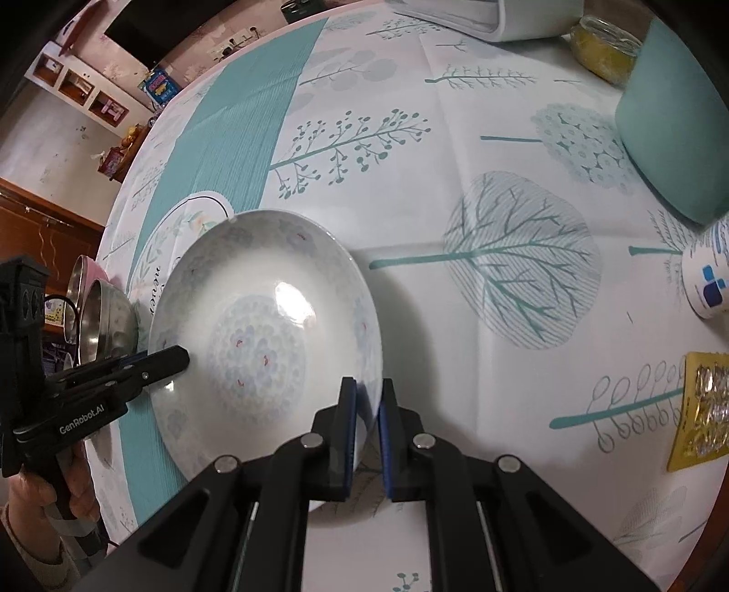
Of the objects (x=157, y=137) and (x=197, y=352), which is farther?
(x=157, y=137)

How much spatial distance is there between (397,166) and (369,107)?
7.6 cm

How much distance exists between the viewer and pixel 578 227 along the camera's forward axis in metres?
0.12

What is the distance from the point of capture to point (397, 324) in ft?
0.46

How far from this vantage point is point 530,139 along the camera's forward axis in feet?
0.43

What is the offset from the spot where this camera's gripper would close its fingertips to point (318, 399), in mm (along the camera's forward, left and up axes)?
(6, 25, -7)

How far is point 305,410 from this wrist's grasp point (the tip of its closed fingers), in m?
0.04

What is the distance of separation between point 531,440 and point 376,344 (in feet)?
0.29

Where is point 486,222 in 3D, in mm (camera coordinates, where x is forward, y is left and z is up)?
(135, -65, 49)

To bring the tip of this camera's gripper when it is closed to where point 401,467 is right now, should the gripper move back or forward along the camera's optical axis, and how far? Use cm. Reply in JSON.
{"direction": "back", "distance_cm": 5.9}

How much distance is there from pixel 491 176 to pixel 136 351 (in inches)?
13.70

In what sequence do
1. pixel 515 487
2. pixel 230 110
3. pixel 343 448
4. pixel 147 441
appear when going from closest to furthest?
pixel 515 487 → pixel 343 448 → pixel 147 441 → pixel 230 110

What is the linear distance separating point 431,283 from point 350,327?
0.05 m

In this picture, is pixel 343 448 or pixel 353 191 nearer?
pixel 343 448

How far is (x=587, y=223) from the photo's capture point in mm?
114

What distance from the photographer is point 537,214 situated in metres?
0.12

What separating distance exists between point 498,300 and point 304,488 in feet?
0.38

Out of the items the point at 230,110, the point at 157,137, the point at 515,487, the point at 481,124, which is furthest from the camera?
the point at 157,137

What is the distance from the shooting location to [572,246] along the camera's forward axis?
116 millimetres

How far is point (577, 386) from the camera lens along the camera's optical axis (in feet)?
0.34

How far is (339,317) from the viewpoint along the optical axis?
5.37 inches

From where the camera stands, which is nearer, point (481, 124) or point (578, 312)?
point (578, 312)

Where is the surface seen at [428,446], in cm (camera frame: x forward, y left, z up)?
(7.4, -1.8, -3.9)

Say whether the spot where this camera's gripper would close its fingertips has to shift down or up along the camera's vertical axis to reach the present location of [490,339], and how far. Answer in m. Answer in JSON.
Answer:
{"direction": "up", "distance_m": 0.024}

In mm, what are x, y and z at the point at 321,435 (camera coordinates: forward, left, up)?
(83, 14, -39)

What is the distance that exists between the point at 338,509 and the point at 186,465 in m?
0.10

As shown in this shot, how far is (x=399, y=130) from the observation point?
0.16 m
